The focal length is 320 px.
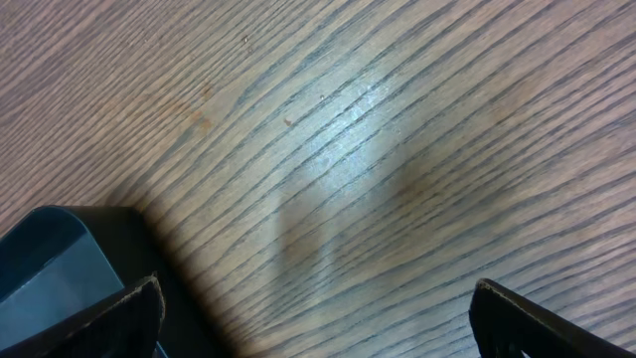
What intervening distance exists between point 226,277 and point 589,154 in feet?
0.632

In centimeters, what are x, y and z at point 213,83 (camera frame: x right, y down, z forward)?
(-5.7, -5.3, 17.9)

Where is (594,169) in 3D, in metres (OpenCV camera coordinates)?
(0.126, -0.004, 0.143)

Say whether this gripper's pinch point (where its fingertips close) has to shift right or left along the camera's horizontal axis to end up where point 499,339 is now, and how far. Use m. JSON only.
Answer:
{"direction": "right", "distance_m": 0.047}

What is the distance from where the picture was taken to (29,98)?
0.207 m

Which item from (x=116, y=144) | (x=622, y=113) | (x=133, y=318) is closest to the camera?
(x=133, y=318)

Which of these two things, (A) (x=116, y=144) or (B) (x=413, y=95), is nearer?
(B) (x=413, y=95)

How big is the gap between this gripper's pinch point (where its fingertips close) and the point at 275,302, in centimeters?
9.5

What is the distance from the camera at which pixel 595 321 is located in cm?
14.7

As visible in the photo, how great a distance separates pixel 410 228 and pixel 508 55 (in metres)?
0.093

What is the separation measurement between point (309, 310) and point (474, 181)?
10.9cm

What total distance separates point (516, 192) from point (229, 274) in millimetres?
156

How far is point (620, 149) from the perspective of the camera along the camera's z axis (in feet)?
0.462

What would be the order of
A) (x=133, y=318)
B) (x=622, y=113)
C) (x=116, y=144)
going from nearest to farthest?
(x=133, y=318)
(x=622, y=113)
(x=116, y=144)

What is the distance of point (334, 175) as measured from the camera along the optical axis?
169 mm

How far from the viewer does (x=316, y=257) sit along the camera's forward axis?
174mm

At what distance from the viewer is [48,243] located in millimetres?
192

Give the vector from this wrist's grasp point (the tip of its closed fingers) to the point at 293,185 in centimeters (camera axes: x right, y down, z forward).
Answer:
(-1.1, -3.1, 7.9)

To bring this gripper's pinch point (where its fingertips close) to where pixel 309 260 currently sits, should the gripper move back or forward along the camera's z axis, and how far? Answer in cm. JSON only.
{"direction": "forward", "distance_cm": 8.0}

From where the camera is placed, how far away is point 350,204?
168 millimetres

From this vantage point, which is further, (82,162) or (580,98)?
(82,162)

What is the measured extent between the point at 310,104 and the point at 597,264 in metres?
0.154

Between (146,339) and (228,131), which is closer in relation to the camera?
(146,339)

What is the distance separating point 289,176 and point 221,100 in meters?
0.057

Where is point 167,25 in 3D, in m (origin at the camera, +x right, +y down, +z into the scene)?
(-0.085, -0.087, 0.183)

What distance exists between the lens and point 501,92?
0.149 meters

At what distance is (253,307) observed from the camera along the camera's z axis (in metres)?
0.184
